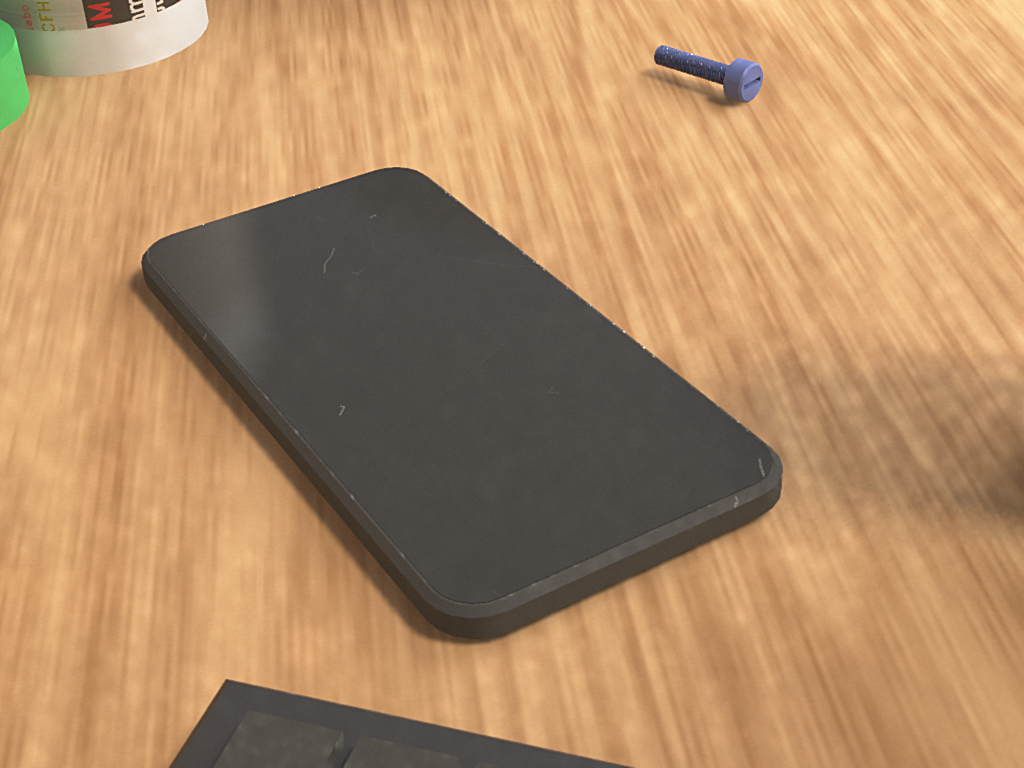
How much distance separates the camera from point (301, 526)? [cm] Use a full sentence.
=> Measured from the camera, point (301, 526) is 31.6 centimeters away.
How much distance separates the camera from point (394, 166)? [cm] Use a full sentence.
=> Measured from the camera, point (394, 166) is 43.8 centimeters away.
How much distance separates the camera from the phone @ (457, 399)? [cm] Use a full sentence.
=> Measured from the camera, the phone @ (457, 399) is 33.4 centimeters away.
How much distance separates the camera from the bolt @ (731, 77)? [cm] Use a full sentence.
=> Measured from the camera, the bolt @ (731, 77) is 45.4 centimeters away.
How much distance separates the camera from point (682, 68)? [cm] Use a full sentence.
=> Measured from the camera, point (682, 68) is 46.8 centimeters away.
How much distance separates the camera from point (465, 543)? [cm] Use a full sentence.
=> Measured from the camera, point (465, 543) is 29.7 centimeters away.
